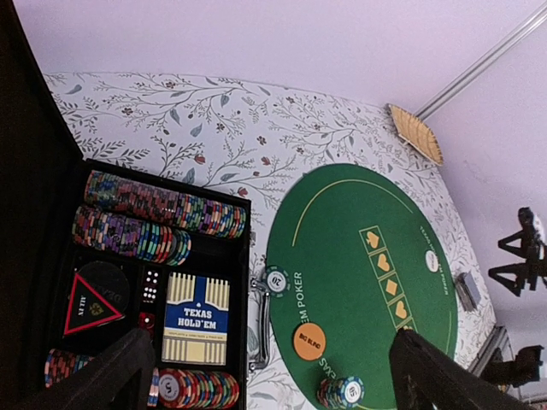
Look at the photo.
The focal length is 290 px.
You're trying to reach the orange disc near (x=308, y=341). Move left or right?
I'd say right.
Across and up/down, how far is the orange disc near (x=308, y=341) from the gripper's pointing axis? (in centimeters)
The gripper should go 4.7 cm to the right and 21.8 cm down.
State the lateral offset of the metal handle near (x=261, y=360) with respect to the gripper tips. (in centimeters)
About 1.2 cm to the left, I think.
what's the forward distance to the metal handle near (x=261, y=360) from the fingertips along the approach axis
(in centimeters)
Roughly 12.7 cm ahead of the tips.
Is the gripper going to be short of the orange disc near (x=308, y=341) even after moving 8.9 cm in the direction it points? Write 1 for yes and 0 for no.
1
